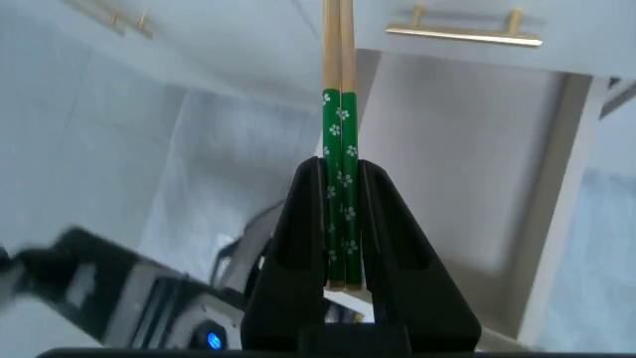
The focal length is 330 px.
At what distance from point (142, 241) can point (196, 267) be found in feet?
1.018

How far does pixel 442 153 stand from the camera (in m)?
0.589

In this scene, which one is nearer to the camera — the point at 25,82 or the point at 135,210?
the point at 25,82

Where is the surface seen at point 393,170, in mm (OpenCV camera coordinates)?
(143, -14, 612)

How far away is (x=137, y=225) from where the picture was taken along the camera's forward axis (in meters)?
1.307

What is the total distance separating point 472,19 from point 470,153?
312mm

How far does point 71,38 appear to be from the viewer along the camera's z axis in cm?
86.9

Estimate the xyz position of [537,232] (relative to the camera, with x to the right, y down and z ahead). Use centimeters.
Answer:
(31.8, 7.8, 46.5)

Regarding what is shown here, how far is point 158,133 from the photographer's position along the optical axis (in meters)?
1.218

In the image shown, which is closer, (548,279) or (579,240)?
(548,279)

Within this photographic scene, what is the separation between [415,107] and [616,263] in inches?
24.97

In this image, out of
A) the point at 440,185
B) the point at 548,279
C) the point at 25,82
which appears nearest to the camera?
the point at 548,279

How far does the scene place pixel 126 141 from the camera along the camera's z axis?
3.732 feet

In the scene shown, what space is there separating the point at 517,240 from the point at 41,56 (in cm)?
118.4

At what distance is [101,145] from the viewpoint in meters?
1.078

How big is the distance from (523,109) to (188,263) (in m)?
1.179

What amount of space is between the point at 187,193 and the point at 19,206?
0.488m

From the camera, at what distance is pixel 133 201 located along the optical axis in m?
1.251

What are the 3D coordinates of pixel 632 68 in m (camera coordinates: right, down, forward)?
(0.292, -0.102, 0.298)

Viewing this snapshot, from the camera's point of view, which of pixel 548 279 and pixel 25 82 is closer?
pixel 548 279

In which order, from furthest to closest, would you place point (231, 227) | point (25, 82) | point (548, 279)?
point (231, 227) > point (25, 82) > point (548, 279)

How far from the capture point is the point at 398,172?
0.608 meters

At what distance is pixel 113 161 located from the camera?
1132mm
